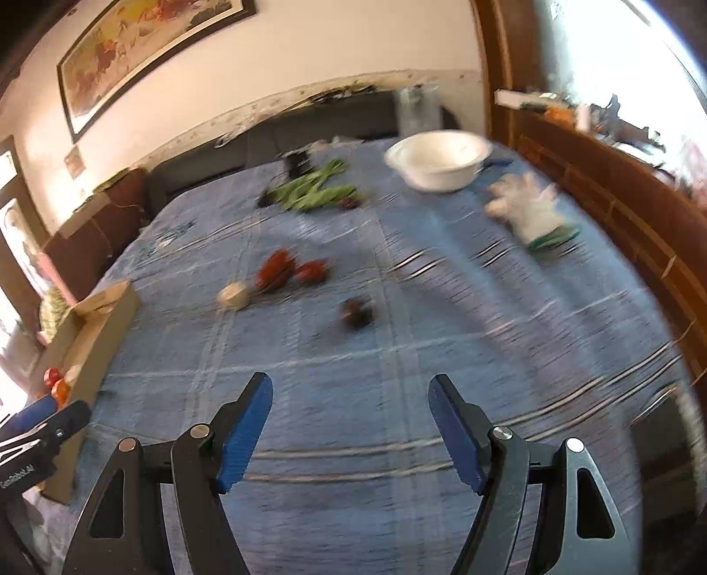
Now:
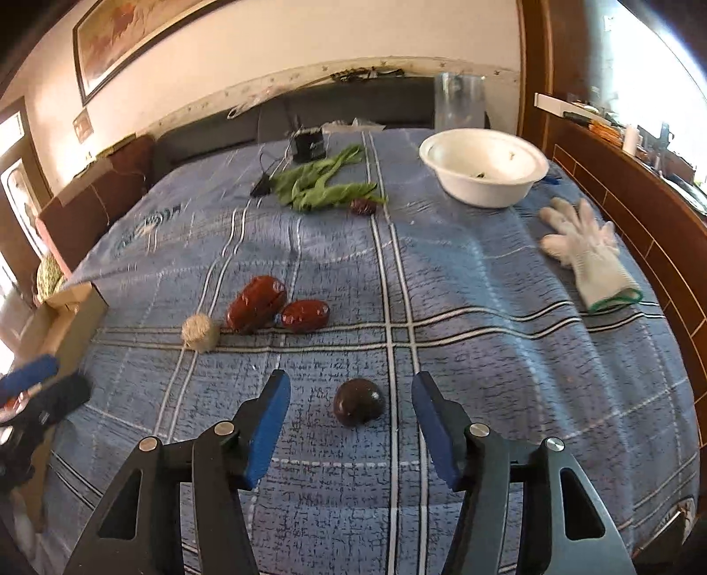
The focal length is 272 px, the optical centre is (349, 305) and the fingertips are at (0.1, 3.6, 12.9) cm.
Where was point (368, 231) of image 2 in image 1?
[353, 218]
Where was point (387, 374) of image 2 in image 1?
[379, 297]
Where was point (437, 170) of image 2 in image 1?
[404, 168]
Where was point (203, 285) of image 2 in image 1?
[229, 270]
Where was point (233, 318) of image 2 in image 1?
[260, 280]
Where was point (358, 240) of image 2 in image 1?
[346, 224]
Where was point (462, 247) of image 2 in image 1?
[426, 218]
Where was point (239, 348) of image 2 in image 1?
[267, 301]
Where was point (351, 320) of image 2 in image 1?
[349, 271]
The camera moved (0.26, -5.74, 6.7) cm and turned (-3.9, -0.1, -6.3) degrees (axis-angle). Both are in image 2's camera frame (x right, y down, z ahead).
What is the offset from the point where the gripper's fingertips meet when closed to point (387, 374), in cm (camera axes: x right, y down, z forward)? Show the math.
In image 1: (379, 297)
Lens distortion: small
Without the rotation = (379, 297) rotated by (3.9, 0.1, 6.3) degrees = (381, 282)
Disparity in y = 282 - 374 = -92 px
Pixels from centre = 282 - 305 = -23 px
Depth = (focal length * move down - pixels from centre * move ahead) / disparity = (272 * (-5.74) - (-23) * 6.7) / (-92) = (-1561.28 - (-154.1)) / (-92) = -1407.18 / (-92) = 15.3 cm
Right of the camera = (x - centre x) * depth / focal length = (387 - 349) * 15.3 / 272 = 2.1 cm
Down from the camera = (y - centre y) * depth / focal length = (374 - 305) * 15.3 / 272 = 3.9 cm
From the fingertips = (right, down, depth) - fingertips = (2.1, 3.9, 15.3) - (0.1, 3.6, 12.9) = (2.0, 0.3, 2.4) cm
Between the fingers? no
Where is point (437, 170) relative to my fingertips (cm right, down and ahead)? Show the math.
In image 1: (404, 168)
Lens distortion: too large to triangulate
Depth ~ 23.5 cm
Right of the camera ~ 8.8 cm
Down from the camera ~ -13.3 cm
From the fingertips = (right, down, depth) - fingertips = (8.8, -13.3, 23.5) - (0.1, 3.6, 12.9) = (8.7, -16.9, 10.6) cm
Between the fingers? no
